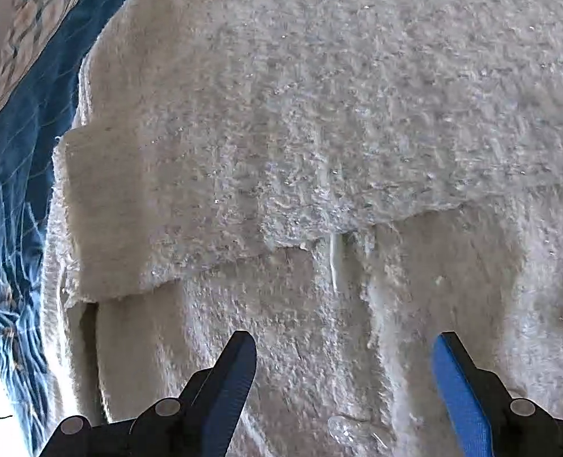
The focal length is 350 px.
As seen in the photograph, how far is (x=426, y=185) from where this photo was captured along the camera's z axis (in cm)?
12.6

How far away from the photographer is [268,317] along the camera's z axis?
145 millimetres

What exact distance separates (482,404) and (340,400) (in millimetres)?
71

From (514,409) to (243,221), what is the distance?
5.02 inches

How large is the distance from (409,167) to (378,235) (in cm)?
3.0

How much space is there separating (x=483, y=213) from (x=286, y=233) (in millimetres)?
81

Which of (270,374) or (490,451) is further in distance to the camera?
(270,374)

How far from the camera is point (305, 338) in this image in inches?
5.39

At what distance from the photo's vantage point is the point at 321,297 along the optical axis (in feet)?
0.448

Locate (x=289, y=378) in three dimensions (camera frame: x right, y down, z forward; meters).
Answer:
(0.002, 0.062, 0.137)

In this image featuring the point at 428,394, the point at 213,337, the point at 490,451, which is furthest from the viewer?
the point at 213,337

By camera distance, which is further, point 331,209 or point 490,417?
point 331,209

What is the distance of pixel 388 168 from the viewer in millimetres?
132

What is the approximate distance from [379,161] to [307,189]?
32 mm

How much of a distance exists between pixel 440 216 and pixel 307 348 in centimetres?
7.5

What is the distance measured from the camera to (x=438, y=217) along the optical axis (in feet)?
0.411

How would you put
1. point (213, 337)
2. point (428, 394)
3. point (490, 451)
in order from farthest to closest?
point (213, 337)
point (428, 394)
point (490, 451)

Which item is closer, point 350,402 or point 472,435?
point 472,435

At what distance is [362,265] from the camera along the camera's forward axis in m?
0.133

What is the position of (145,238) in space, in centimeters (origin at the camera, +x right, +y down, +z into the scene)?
(-7.2, 0.5, 17.5)

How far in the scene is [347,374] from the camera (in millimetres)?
127

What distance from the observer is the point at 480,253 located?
116 millimetres

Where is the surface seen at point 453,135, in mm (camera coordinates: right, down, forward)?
(66, -38, 122)
